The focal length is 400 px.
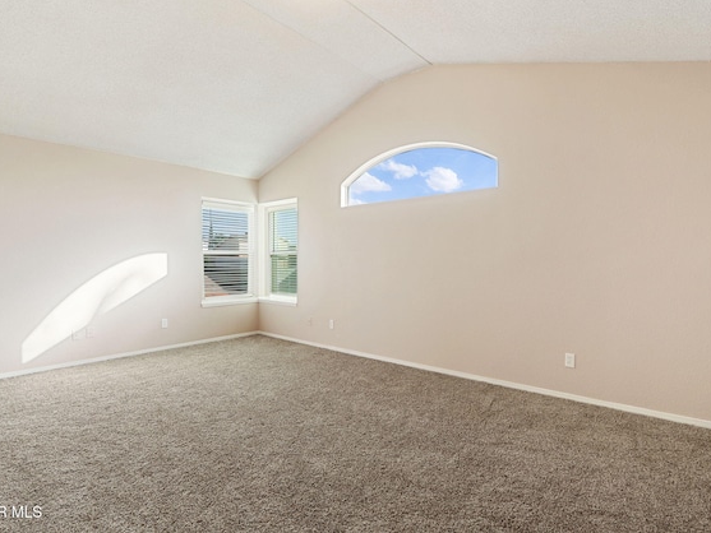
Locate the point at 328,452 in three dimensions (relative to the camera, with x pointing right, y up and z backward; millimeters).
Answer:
(-155, -1076, -2334)

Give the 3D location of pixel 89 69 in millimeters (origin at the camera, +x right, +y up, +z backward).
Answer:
(-2122, 1578, -3233)

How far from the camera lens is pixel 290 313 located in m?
5.42

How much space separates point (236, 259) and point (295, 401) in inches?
123

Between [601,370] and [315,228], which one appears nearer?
[601,370]

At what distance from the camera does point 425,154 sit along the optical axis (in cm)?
414

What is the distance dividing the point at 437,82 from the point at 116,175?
3582 mm

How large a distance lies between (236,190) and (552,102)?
13.2 ft

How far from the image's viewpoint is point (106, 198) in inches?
173

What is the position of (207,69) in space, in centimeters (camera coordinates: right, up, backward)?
(-129, 172, -351)

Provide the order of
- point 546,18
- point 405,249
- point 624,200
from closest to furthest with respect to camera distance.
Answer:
point 546,18 < point 624,200 < point 405,249

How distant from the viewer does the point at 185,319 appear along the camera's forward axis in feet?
16.8

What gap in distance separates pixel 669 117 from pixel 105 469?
13.4 ft

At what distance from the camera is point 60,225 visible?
409 cm

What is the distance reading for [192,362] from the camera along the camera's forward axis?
14.2 feet

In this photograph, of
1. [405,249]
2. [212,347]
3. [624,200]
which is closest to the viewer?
[624,200]

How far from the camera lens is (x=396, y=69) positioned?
400 centimetres

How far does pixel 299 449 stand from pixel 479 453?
1044 mm

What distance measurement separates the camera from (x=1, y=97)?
3329 mm

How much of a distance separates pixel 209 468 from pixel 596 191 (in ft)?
10.5

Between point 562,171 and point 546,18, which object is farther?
point 562,171

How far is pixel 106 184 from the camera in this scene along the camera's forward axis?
4403 mm

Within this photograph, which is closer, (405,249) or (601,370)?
(601,370)
